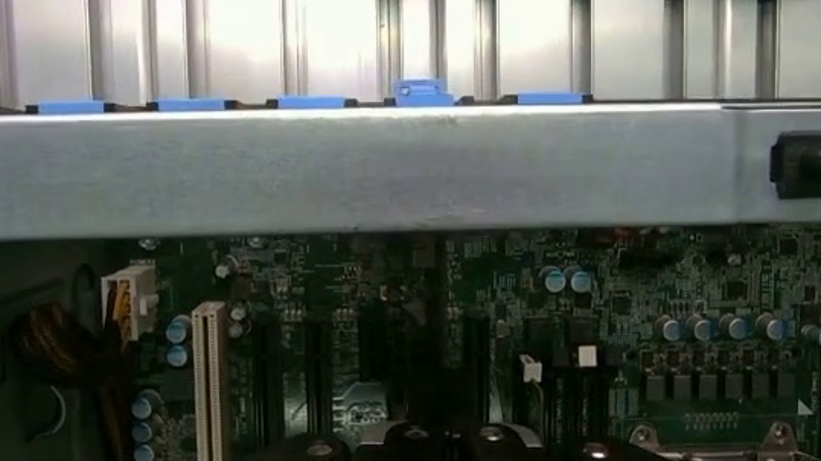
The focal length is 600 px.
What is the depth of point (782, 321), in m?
0.232
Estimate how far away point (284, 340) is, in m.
0.234
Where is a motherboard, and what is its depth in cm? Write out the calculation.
Pixel: (675, 340)
Endpoints: (134, 365), (817, 365)
Size in the image = 817 − 134 = 683 px
True size ≈ 27.1 cm
Depth = focal length × true size ÷ size in the image = 600 × 27.1 ÷ 683 = 23.8 cm
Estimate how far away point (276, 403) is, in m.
0.235
